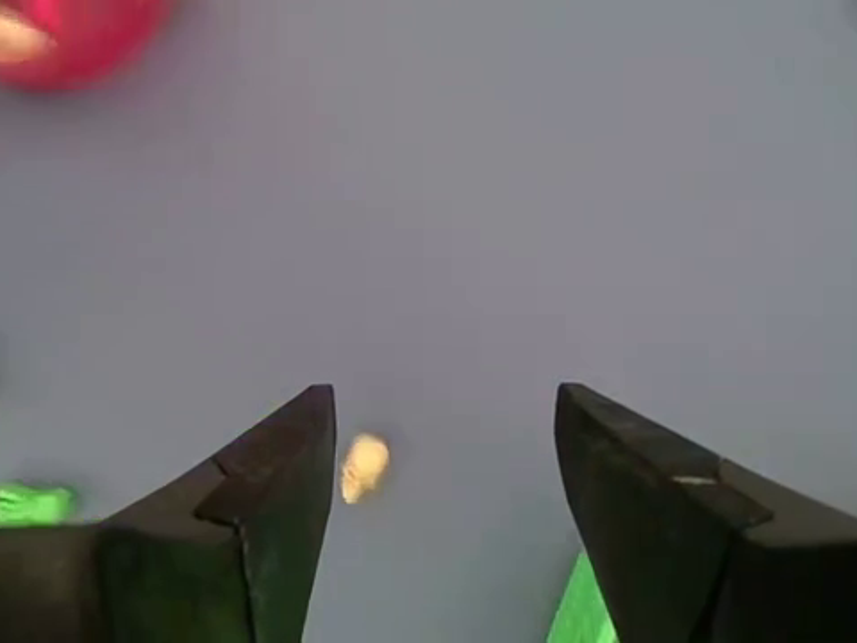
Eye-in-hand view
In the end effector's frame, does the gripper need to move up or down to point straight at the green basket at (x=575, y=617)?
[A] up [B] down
B

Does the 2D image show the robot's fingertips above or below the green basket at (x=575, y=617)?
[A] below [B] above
B

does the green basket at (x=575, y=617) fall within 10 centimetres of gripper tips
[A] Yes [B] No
B

